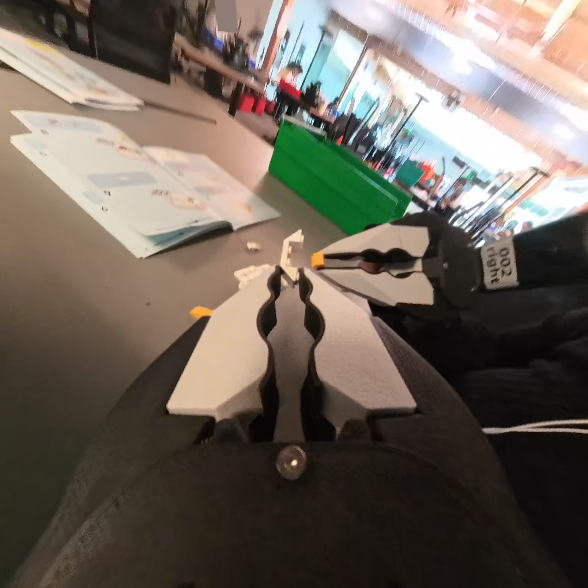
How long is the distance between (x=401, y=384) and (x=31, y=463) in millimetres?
153

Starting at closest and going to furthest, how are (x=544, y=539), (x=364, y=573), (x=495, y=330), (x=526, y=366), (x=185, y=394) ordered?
1. (x=364, y=573)
2. (x=185, y=394)
3. (x=544, y=539)
4. (x=526, y=366)
5. (x=495, y=330)

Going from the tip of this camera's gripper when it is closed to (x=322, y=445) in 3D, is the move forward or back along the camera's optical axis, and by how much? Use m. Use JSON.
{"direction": "back", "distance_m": 0.099}

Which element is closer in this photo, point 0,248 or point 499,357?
point 0,248

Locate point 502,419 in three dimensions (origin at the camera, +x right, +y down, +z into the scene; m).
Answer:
(0.170, 0.102, 0.200)

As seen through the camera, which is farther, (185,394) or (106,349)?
(106,349)

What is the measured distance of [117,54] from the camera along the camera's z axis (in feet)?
5.036

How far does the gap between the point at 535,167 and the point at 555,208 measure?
86.1 cm

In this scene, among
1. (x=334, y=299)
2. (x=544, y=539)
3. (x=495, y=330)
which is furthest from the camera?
(x=495, y=330)

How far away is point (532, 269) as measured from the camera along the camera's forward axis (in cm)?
18.0

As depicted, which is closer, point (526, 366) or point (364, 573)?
point (364, 573)

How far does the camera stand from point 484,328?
29.4 cm

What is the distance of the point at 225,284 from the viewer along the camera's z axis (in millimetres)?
235

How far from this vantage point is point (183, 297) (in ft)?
0.660

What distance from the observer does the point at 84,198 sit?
0.219m

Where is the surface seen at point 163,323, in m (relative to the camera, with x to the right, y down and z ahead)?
(-0.094, 0.021, 0.177)

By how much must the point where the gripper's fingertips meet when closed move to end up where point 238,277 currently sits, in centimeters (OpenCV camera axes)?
(-4.8, 0.0, 6.1)

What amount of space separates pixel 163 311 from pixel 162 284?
0.028m

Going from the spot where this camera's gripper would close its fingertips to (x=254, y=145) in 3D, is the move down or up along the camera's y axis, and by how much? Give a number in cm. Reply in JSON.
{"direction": "up", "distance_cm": 36.4}

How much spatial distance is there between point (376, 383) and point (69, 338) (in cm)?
17.0

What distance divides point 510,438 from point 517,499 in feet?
0.134

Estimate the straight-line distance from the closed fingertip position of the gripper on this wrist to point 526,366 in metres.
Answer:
0.284

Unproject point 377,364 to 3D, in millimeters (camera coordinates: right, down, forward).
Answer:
(26, 22, 76)

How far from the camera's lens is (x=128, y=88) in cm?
46.9

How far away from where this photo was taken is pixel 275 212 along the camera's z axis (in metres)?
0.402

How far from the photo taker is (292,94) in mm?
3835

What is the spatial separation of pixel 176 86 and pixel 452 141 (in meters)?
5.132
